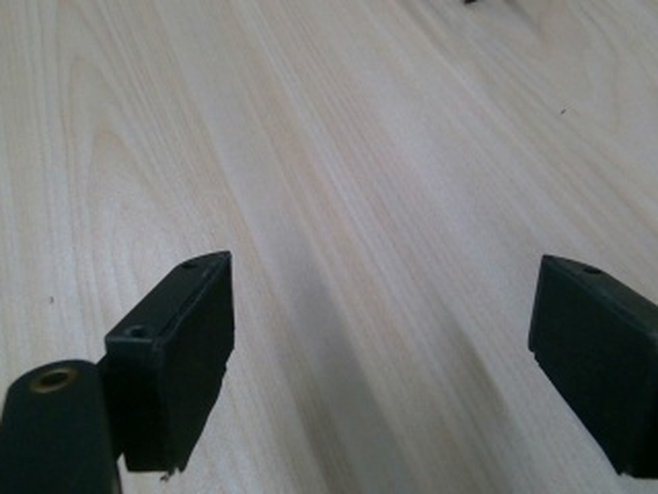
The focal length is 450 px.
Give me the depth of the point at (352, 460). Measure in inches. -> 4.7
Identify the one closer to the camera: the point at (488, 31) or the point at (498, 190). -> point at (498, 190)
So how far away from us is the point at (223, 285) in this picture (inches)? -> 3.5
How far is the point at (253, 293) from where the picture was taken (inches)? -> 5.6
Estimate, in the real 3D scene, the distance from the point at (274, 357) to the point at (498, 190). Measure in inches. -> 3.5
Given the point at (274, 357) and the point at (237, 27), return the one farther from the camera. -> point at (237, 27)
